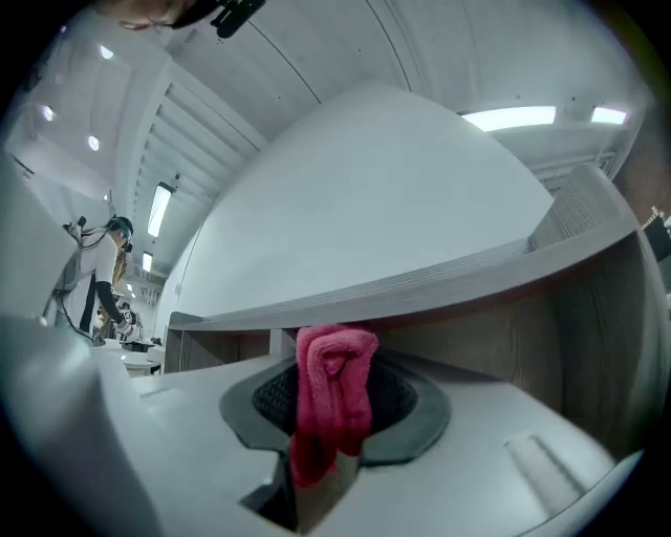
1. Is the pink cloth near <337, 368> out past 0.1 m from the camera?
no
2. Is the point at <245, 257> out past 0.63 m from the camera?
no
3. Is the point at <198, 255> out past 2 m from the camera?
no
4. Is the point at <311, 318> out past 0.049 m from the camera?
yes
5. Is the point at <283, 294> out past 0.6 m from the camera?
no
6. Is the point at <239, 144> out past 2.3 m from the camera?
no
